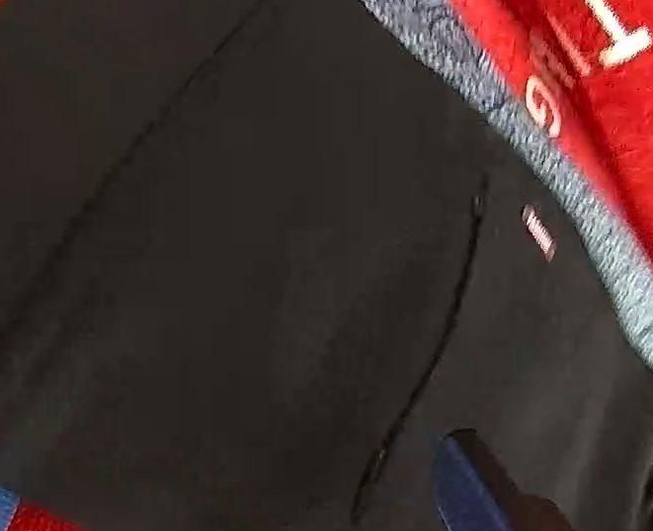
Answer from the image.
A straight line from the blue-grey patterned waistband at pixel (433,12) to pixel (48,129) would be 11.1 centimeters long.
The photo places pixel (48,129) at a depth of 8.9 centimeters.
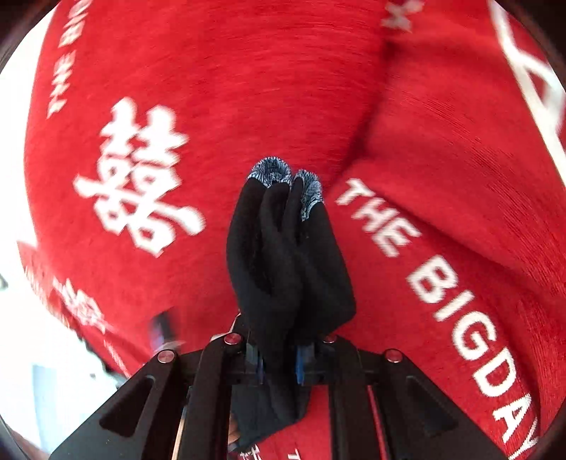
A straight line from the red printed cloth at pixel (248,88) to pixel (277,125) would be 4.9 centimeters long.
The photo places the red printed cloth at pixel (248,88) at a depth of 17.4 centimeters.
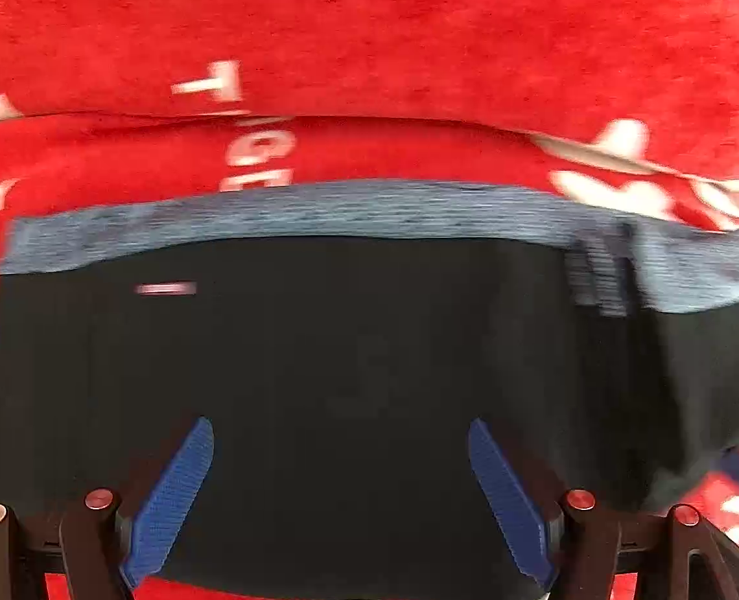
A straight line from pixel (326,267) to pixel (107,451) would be 14.2 centimeters long.
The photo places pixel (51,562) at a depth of 5.0 centimeters.
